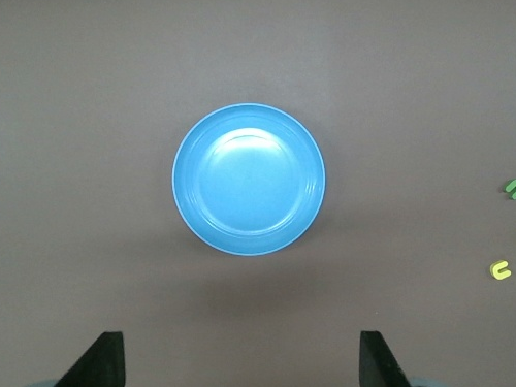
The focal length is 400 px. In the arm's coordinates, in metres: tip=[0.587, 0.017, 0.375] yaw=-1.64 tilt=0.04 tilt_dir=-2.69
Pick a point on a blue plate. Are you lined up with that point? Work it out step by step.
Blue plate: pixel (250, 180)
Spot straight below the gripper: (255, 202)
Gap right in the picture ≈ -0.006 m
Gap up in the picture ≈ 0.030 m
Picture right, in the arm's axes = (cos(yaw), sin(yaw)) = (cos(-1.64), sin(-1.64)) = (-0.069, -0.998)
Picture up, in the arm's axes = (-sin(yaw), cos(yaw)) = (0.998, -0.069)
Move = gap right × picture right + gap up × picture up = -0.006 × (-0.069, -0.998) + 0.030 × (0.998, -0.069) = (0.030, 0.004) m
Target = tip + move = (0.587, 0.017) + (0.030, 0.004) = (0.617, 0.021) m
Length of the move = √(0.030² + 0.004²) = 0.030 m
Lined up (within 0.02 m)? 0.030 ≥ 0.02, so no
